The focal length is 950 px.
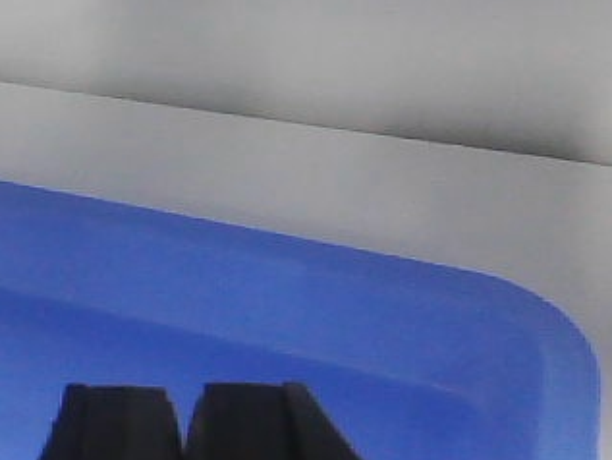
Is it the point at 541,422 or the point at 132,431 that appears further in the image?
the point at 541,422

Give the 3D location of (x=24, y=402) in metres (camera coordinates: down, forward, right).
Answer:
(0.053, 0.286, -0.086)

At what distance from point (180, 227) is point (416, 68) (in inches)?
6.11

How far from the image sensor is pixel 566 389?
26.6 centimetres

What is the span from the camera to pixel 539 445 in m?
0.25

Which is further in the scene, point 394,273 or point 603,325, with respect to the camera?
point 603,325

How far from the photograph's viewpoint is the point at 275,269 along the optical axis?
1.001 ft

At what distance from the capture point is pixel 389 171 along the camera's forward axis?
0.41m

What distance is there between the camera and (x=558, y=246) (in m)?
0.37

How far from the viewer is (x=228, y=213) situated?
1.247ft

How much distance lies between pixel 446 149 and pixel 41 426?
0.23 meters

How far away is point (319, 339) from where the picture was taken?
30.7 centimetres

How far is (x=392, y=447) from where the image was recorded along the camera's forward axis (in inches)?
11.05

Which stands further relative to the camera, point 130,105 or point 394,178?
point 130,105

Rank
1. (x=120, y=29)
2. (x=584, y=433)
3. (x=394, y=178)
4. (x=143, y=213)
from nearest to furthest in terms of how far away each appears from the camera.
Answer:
(x=584, y=433) → (x=143, y=213) → (x=394, y=178) → (x=120, y=29)

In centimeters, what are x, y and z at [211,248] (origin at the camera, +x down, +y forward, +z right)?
(0.6, 31.0, -3.1)

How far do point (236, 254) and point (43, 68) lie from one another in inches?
8.53

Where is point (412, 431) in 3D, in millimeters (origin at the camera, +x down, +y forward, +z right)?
(58, 286, 30)

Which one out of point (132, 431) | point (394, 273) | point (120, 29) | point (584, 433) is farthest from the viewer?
point (120, 29)

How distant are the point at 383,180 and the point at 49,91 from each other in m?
0.18

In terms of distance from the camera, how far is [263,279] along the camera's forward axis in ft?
1.01

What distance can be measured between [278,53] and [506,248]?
0.455ft

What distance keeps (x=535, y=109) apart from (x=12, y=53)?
0.829ft
